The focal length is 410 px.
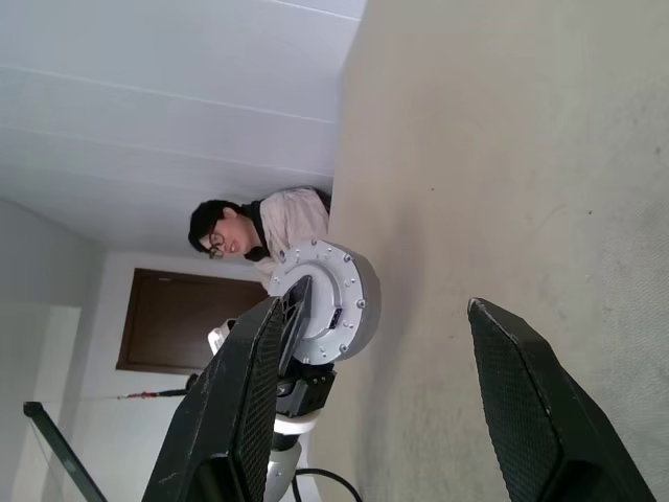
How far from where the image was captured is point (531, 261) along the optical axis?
0.597 ft

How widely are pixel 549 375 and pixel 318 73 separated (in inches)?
36.52

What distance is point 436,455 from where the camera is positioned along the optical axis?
0.24 metres

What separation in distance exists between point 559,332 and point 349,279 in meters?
0.15

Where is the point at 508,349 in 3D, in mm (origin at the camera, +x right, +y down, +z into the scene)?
(37, 20, 83)

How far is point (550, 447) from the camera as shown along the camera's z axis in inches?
2.65

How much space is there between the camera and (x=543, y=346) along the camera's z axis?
0.265ft

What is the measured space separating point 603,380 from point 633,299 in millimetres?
29

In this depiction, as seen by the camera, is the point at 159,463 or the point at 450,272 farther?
the point at 450,272

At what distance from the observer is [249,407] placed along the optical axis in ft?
0.23

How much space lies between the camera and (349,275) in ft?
0.95

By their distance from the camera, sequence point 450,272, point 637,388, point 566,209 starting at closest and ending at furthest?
1. point 637,388
2. point 566,209
3. point 450,272

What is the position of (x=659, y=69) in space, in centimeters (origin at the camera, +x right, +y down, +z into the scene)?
(10.6, -5.9, 13.1)

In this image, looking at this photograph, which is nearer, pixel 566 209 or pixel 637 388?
pixel 637 388

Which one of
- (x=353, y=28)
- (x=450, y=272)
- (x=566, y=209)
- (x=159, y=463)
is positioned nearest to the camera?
(x=159, y=463)

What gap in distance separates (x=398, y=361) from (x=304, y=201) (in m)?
0.77

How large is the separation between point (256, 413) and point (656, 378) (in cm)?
11.7

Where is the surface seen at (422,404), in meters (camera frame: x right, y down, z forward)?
(0.062, 0.100, 0.270)

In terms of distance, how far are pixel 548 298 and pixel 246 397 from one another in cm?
14.3

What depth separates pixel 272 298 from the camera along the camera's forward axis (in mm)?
101

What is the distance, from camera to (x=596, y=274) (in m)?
0.14

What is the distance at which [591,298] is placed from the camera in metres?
0.15

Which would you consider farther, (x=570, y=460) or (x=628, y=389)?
(x=628, y=389)
